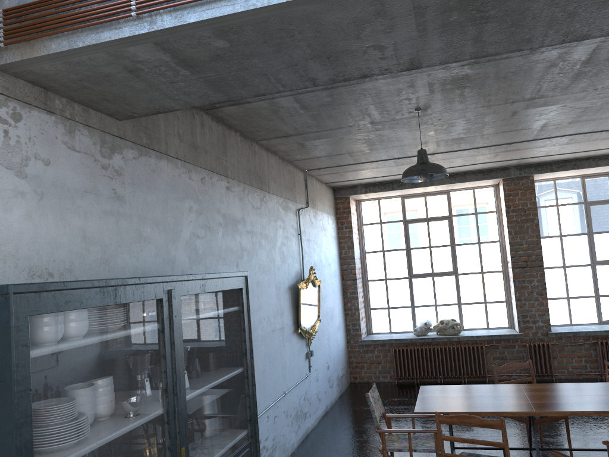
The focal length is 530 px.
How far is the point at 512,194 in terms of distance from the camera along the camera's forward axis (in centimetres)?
984

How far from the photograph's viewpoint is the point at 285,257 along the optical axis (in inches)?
282

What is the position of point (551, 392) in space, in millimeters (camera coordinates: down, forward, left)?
(1604, 5164, -2414)

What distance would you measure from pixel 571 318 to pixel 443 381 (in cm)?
276

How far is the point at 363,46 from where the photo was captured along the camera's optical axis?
9.20ft

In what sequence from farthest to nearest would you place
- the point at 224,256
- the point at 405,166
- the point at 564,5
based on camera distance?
the point at 405,166, the point at 224,256, the point at 564,5

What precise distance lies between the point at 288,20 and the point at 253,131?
11.9 feet

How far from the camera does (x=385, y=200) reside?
11.3 metres

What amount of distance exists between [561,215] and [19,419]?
1038 centimetres

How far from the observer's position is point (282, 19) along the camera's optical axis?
2.44 metres

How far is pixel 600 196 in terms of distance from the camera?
10139 millimetres

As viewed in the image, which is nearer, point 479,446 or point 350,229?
point 479,446

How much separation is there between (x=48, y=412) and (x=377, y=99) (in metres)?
4.09

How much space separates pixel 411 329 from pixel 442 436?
6.58m

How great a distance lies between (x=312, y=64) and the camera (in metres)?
3.00

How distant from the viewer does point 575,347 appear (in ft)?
30.9

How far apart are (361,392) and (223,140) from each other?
594 centimetres

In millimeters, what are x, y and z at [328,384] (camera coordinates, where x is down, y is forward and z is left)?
(2585, 8766, -400)

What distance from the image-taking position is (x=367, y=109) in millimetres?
5546

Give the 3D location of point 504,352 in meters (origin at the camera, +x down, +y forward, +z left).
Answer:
(2.29, 9.72, -3.68)

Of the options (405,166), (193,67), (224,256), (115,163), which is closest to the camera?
(193,67)

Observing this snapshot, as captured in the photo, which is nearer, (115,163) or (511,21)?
(511,21)

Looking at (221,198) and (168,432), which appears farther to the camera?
(221,198)
